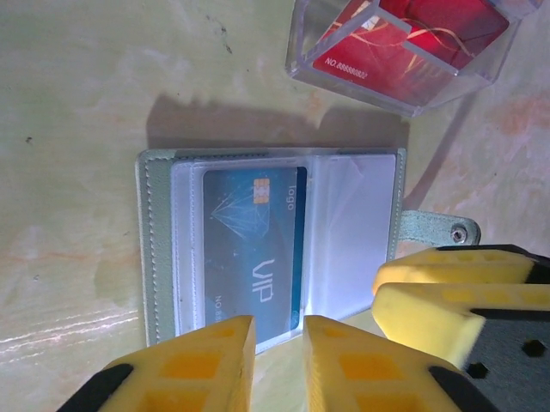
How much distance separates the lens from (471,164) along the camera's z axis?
0.892 feet

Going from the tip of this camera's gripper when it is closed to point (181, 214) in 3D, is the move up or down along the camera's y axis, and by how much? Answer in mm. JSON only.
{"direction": "up", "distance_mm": 27}

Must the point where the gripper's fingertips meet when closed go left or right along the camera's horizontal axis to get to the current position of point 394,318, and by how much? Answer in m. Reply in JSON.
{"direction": "right", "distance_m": 0.044}

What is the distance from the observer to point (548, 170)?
0.381 meters

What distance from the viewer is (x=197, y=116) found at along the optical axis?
134 millimetres

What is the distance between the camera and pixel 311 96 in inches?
6.50

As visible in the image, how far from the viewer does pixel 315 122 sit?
0.557ft

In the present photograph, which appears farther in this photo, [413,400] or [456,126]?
[456,126]

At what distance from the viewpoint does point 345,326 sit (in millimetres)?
82

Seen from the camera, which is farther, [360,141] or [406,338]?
[360,141]

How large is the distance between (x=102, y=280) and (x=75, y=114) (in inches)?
2.36

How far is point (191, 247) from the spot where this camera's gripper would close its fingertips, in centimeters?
5.4

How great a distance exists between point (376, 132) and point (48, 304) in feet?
0.585

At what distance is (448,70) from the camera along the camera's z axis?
164 millimetres

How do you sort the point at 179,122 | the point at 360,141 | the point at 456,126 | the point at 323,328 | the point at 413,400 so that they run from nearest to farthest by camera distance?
the point at 413,400, the point at 323,328, the point at 179,122, the point at 360,141, the point at 456,126

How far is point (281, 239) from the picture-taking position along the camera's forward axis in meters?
0.160

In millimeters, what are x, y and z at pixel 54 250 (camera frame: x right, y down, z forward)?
(-76, 15, 115)

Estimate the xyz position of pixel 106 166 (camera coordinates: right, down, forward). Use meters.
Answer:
(-0.060, -0.014, 0.119)

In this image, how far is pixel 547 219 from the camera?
0.413m

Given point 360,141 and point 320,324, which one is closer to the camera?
point 320,324

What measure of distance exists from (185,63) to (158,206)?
0.055 meters

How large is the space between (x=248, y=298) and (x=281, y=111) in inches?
3.46

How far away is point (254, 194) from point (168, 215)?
1.48 inches

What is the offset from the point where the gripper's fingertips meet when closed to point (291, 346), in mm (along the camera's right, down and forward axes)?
(8, 50, 96)

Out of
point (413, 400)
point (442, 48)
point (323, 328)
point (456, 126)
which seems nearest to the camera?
point (413, 400)

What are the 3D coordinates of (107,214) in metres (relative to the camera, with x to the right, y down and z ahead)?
(-0.061, 0.003, 0.122)

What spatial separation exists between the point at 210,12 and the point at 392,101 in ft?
0.367
